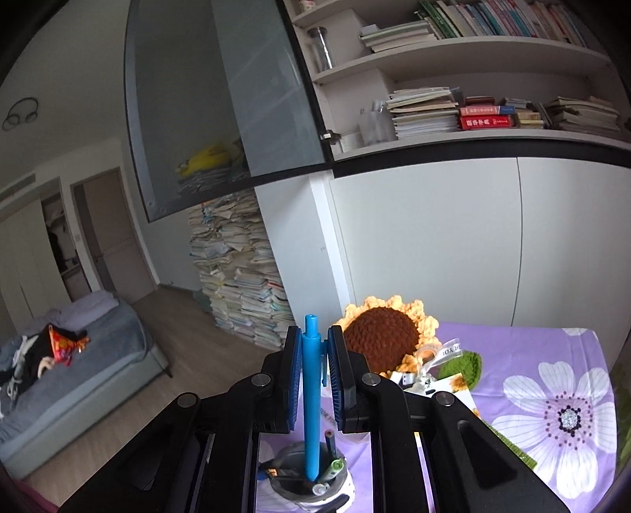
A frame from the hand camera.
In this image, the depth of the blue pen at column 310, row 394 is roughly 0.111 m.
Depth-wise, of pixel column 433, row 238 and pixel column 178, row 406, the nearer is pixel column 178, row 406.
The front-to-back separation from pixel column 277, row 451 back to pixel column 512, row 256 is 0.185 m.
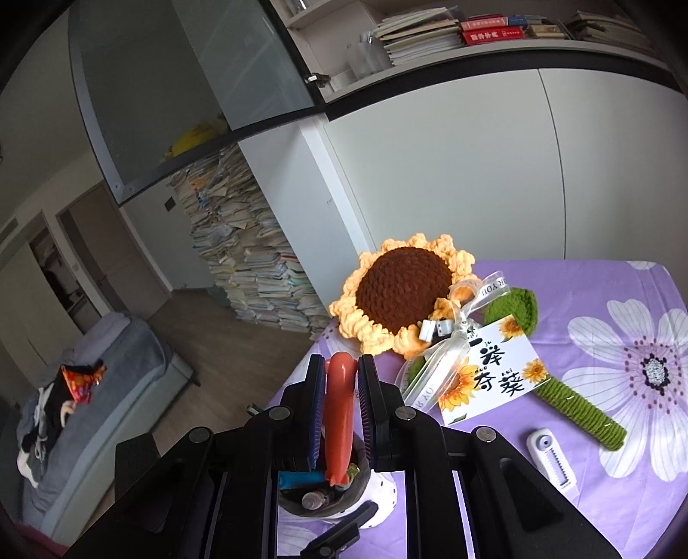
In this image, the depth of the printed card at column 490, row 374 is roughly 0.212 m.
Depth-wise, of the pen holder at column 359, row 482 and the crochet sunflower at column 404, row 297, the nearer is the pen holder.
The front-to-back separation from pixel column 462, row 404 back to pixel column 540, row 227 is 0.252 m.
